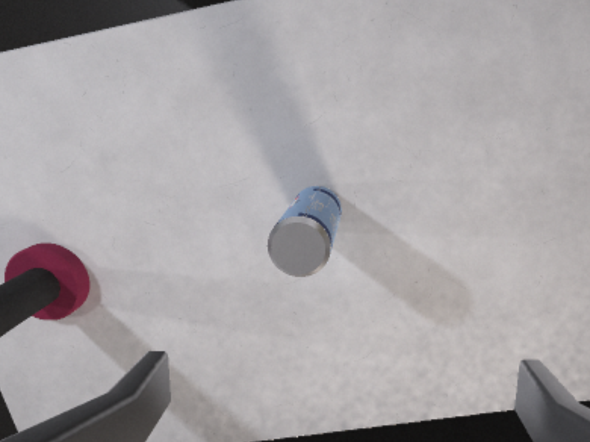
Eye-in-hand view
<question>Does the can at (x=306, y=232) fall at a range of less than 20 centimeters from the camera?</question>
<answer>no</answer>
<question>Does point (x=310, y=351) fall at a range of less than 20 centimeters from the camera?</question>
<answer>no</answer>
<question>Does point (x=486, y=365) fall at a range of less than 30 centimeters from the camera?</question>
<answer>no</answer>
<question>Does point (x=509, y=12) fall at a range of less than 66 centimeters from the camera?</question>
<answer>yes</answer>
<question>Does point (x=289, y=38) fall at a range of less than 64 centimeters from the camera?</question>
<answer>yes</answer>
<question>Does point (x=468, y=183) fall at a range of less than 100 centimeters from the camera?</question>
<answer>yes</answer>
